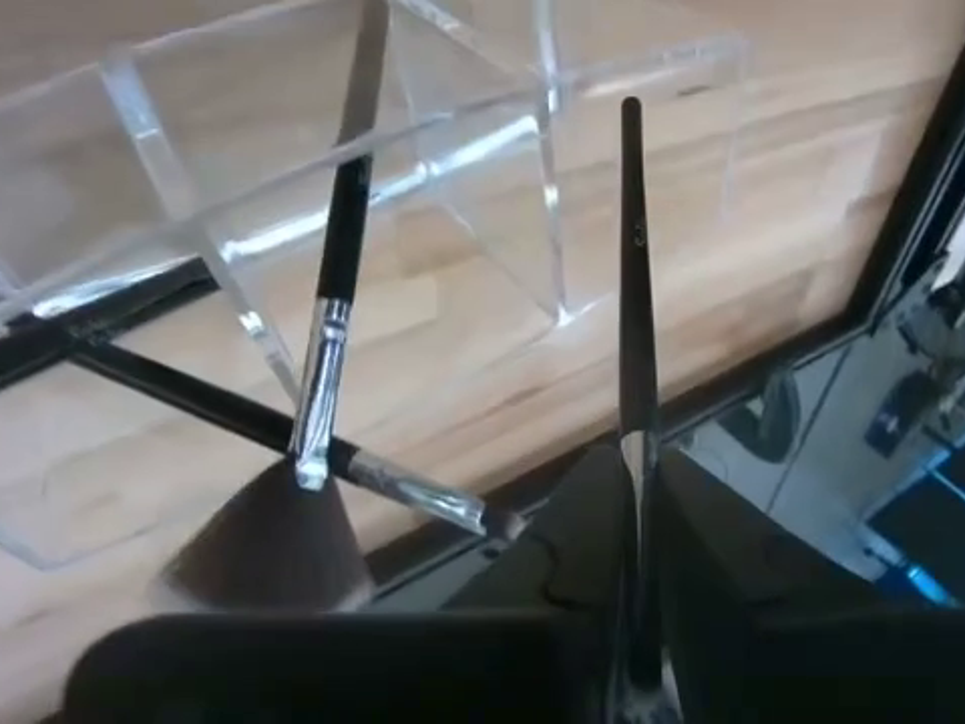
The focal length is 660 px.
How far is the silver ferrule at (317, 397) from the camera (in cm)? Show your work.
Actual size ≈ 3.6 cm
Edges: (305, 487), (331, 300)
Apparent size = sqrt((331 - 305)^2 + (487 - 300)^2) = 189 px
Distance from the camera = focal length * actual size / apparent size = 660 * 3.6 / 189 = 12.6 cm
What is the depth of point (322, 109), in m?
0.181
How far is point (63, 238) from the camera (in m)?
0.164
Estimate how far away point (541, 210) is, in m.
0.253
